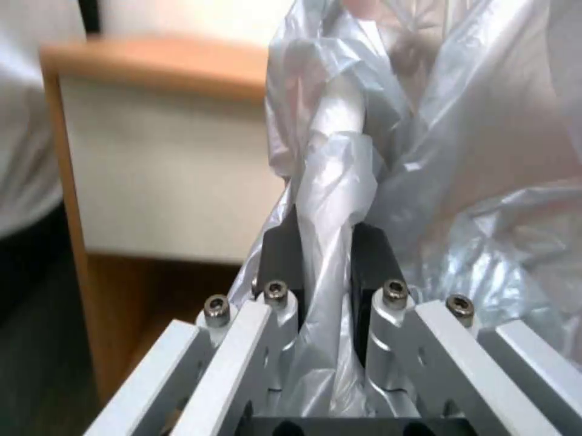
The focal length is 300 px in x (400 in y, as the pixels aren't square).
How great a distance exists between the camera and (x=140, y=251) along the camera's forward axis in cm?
33.6

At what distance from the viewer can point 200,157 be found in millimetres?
304

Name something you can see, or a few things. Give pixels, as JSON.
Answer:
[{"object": "bag", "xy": [424, 151]}]

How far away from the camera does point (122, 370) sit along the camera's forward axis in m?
0.46

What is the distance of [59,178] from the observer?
0.38 metres

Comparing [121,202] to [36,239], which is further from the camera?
[36,239]

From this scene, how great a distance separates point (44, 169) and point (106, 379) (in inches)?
8.84

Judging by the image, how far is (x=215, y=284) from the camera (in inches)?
26.12

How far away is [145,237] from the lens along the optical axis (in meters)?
0.33

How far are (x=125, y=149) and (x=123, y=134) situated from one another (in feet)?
0.04

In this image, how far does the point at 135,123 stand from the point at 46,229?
204 mm

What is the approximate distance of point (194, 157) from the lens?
0.30 metres

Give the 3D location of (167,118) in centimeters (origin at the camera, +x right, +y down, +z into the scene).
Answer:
(-12.2, -7.3, 28.7)

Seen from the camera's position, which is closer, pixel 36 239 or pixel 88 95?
pixel 88 95

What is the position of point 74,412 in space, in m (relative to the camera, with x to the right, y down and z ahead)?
(-0.371, 0.249, 0.500)

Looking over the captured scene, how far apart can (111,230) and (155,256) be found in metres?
0.05

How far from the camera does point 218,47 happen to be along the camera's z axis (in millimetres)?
479

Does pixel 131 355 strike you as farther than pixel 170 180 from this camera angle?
Yes
